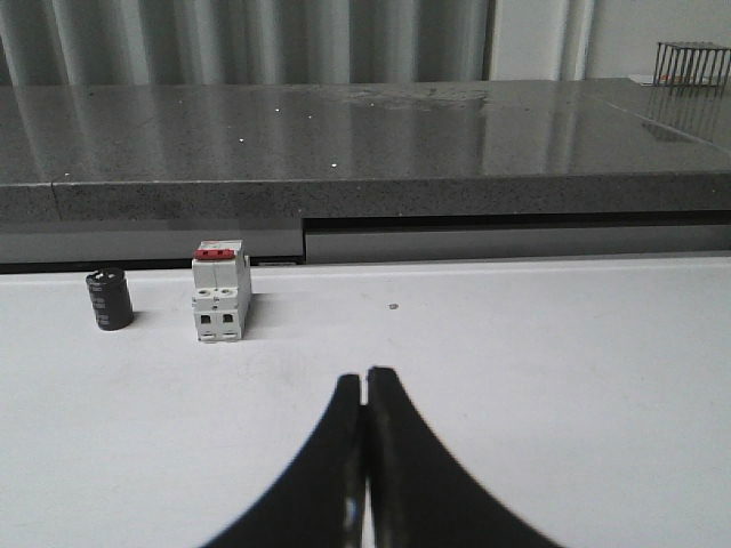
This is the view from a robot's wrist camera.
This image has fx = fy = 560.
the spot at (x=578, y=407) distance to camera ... 391mm
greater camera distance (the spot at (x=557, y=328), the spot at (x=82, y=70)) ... the spot at (x=82, y=70)
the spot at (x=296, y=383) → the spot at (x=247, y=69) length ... 772mm
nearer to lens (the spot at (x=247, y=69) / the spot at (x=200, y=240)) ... the spot at (x=200, y=240)
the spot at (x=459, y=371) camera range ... 428mm
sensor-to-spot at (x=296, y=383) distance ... 418mm
